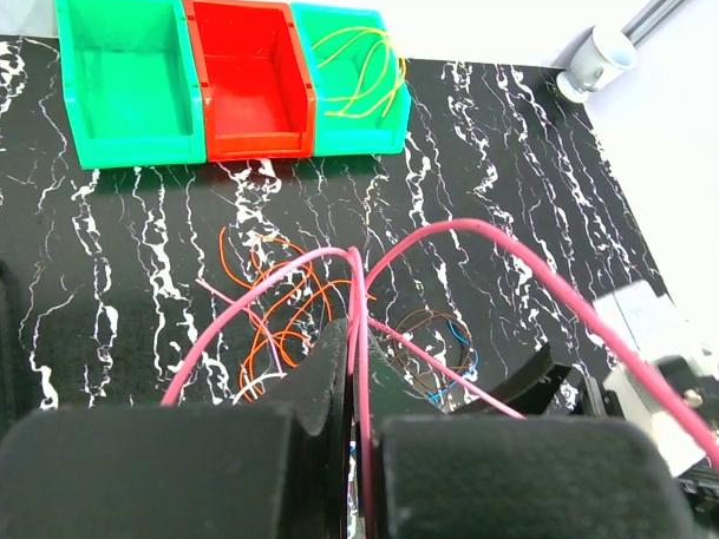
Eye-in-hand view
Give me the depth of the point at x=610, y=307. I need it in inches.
7.4 inches
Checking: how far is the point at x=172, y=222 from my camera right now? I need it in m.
0.490 meters
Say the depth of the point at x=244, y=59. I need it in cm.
58.8 centimeters
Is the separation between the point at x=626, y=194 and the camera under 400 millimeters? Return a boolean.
False
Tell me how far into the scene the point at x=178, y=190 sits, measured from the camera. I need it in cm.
50.4 centimeters
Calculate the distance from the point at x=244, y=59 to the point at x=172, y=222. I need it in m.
0.245 meters
